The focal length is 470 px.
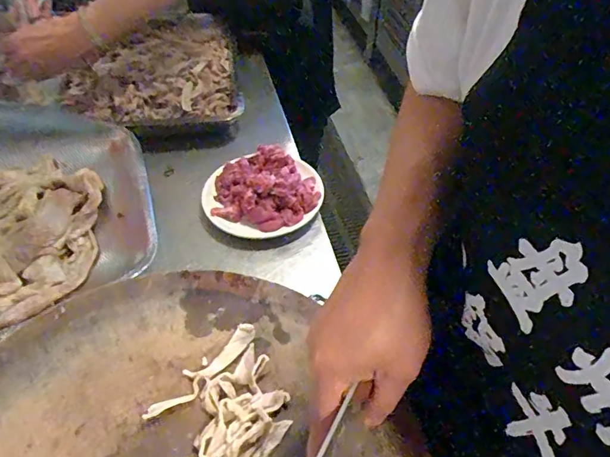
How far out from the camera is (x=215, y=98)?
764mm

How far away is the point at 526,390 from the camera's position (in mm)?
258

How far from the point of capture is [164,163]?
70.3 centimetres

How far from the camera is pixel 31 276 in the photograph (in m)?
0.534

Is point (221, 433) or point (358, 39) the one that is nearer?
point (221, 433)

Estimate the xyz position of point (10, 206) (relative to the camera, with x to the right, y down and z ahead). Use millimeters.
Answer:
(-354, -26, 567)

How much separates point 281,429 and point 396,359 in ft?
0.489

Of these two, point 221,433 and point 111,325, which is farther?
point 111,325

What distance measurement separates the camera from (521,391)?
264mm

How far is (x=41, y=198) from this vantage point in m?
0.589

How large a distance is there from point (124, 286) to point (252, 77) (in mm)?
535

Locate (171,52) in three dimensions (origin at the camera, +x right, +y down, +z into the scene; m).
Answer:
(-0.221, -0.293, 0.783)

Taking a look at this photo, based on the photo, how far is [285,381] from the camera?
413mm

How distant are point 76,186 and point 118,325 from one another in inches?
10.05

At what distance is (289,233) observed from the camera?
0.610 m

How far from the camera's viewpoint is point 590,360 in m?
0.204

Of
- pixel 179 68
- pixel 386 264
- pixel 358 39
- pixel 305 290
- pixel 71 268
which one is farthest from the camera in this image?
pixel 358 39

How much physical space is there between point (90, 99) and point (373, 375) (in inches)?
25.53

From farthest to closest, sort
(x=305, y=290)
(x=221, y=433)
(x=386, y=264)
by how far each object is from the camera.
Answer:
(x=305, y=290) > (x=221, y=433) > (x=386, y=264)

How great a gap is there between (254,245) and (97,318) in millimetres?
211

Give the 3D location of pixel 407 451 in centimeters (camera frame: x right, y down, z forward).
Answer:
(8.0, 17.5, 37.0)

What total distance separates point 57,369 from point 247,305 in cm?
17.4

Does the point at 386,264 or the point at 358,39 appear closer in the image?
the point at 386,264
